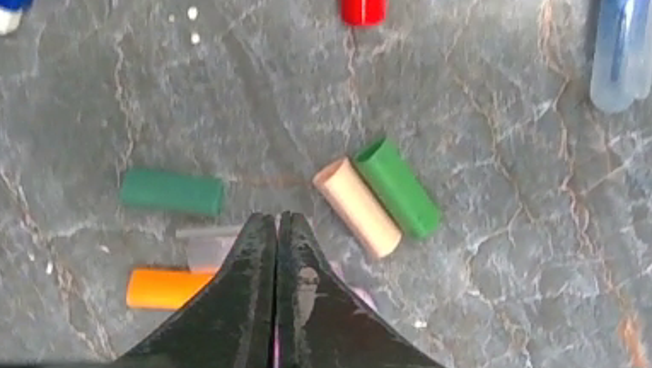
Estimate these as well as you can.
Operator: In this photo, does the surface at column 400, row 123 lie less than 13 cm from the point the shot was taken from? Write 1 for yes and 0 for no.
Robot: 0
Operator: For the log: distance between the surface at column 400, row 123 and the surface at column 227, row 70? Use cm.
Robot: 5.3
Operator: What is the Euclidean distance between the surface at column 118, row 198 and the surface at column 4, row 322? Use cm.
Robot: 6.8
